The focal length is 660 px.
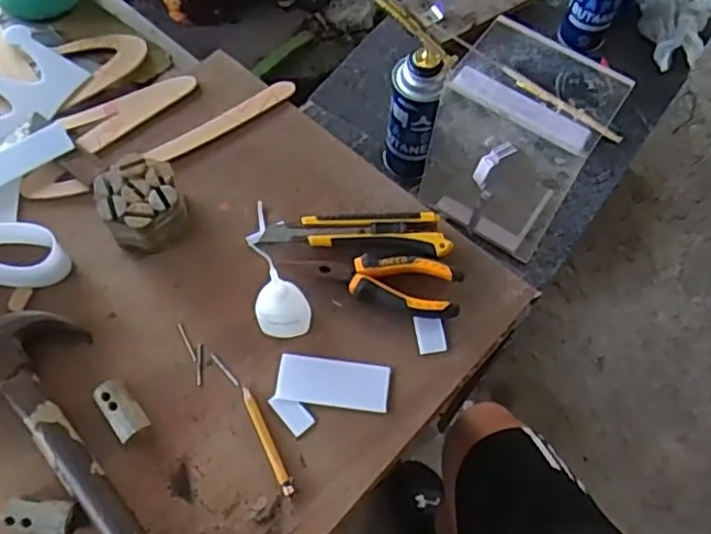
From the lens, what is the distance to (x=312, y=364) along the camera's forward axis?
561 mm

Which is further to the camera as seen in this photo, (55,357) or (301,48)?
(301,48)

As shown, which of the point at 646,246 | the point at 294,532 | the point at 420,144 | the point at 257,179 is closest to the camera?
the point at 294,532

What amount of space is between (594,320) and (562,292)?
0.276 ft

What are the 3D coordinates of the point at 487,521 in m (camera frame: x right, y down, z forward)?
(0.122, 0.235, 0.614)

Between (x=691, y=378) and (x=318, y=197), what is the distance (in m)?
1.040

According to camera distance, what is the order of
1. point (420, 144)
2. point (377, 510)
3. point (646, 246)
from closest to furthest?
point (420, 144)
point (377, 510)
point (646, 246)

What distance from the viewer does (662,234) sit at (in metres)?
1.456

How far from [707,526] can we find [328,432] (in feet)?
3.361

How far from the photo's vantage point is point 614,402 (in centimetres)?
132.2

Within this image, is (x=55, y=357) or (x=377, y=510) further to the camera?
(x=377, y=510)

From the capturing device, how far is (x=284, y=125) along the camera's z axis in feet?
2.153

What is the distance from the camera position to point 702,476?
4.155 ft

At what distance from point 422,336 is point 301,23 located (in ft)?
4.025

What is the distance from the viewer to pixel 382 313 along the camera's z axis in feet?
1.903

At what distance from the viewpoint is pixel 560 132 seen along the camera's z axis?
0.632 metres

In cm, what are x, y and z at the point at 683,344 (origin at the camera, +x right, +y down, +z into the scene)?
(67.2, 15.9, 136.0)

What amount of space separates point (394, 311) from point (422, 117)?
27.4cm

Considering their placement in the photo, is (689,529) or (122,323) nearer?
(122,323)

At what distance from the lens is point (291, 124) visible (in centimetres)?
65.6

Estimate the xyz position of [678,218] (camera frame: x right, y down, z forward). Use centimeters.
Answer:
(71.5, -10.8, 146.6)

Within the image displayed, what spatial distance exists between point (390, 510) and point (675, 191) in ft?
3.123

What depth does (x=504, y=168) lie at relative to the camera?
0.746 metres
